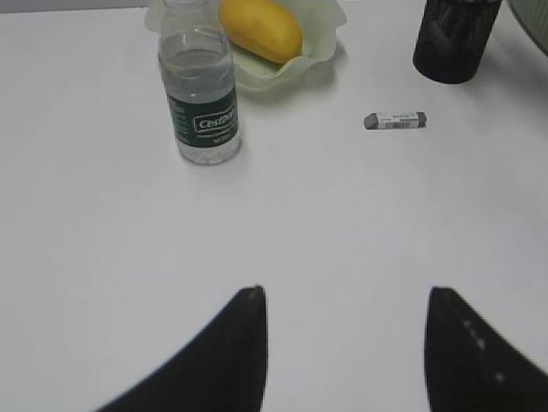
Operator: Width across the mango, please. A rough figure will do.
Robot: 6 cm.
Operator: Report the depth value at the mango. A rough figure will do.
Robot: 56 cm.
Operator: What would the mango measure tip to tip? A rough figure will do.
Robot: 11 cm.
